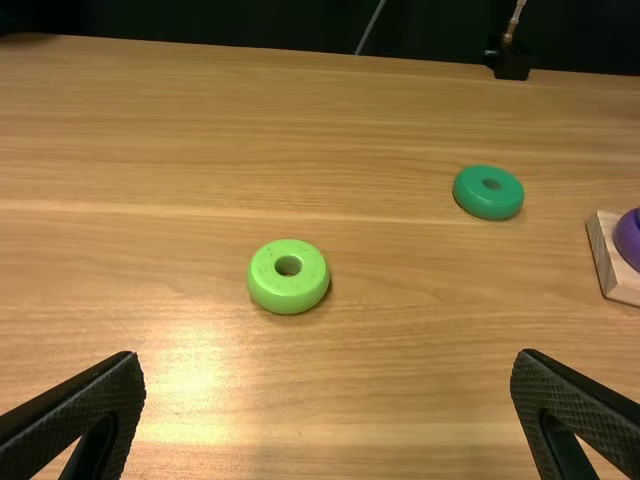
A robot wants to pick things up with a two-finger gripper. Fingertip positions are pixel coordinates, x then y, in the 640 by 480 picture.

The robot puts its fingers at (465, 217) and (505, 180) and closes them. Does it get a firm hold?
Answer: Yes

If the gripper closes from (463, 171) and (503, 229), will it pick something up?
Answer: Yes

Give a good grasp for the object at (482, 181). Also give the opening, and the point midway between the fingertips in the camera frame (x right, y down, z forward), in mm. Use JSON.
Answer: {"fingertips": [[441, 181], [531, 215]], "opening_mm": 78, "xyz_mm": [138, -34, 335]}

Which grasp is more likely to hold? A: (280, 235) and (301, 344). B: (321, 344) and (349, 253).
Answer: A

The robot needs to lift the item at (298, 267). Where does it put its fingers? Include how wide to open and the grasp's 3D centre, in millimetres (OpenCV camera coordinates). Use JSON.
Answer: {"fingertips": [[232, 282], [343, 283]], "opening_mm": 72, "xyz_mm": [-23, 29, 253]}

